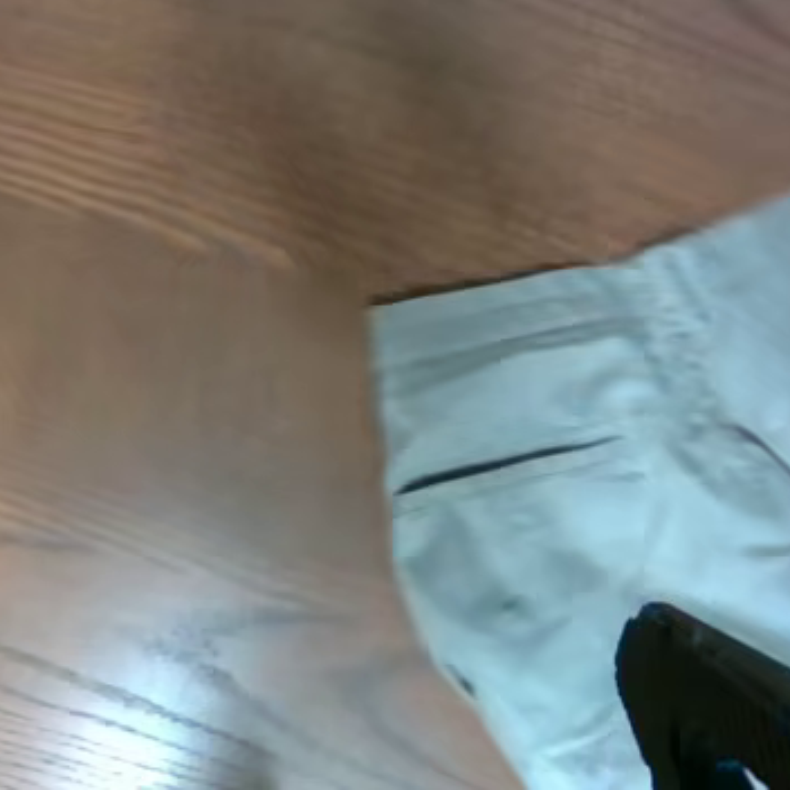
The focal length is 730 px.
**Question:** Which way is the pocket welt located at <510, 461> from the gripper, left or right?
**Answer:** Right.

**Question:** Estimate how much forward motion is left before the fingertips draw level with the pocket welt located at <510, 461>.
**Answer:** 28.5 cm.

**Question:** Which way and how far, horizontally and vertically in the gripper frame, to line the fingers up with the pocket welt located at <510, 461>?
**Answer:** Right: 12.6 cm, then down: 14.9 cm.

